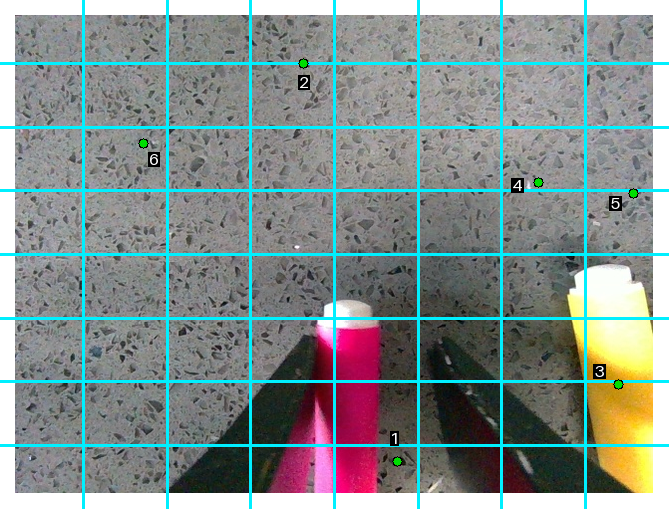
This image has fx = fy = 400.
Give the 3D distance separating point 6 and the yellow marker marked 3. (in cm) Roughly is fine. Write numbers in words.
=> Fourteen centimetres.
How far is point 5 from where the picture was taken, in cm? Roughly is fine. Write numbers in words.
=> Ten centimetres.
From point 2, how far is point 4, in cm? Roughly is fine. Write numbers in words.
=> Seven centimetres.
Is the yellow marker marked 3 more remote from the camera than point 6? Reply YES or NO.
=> NO.
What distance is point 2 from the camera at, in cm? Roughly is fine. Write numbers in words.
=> Eleven centimetres.
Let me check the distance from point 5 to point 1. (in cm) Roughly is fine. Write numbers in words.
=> Nine centimetres.
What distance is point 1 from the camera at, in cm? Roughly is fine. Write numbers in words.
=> Ten centimetres.
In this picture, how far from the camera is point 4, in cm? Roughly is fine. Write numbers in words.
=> Ten centimetres.
